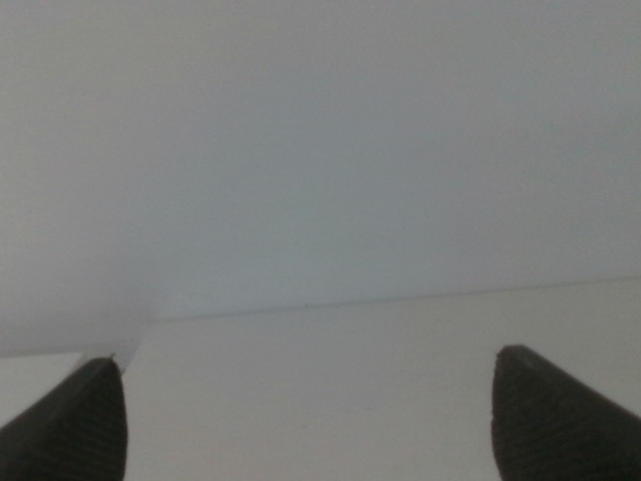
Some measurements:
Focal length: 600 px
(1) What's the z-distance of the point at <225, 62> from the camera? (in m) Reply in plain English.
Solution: The depth of the point at <225, 62> is 0.570 metres.
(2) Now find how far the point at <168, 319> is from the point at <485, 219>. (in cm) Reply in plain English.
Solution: Straight-line distance, the point at <485, 219> to the point at <168, 319>: 35.7 centimetres.
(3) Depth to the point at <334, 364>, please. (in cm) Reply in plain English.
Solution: The camera sees the point at <334, 364> at a depth of 54.1 centimetres.
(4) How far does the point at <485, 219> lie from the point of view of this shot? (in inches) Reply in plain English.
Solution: From the viewpoint of this photo, the point at <485, 219> is 24.8 inches away.
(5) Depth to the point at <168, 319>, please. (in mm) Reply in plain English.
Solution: The distance from the camera to the point at <168, 319> is 666 millimetres.
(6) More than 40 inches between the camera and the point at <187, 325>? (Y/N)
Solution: N
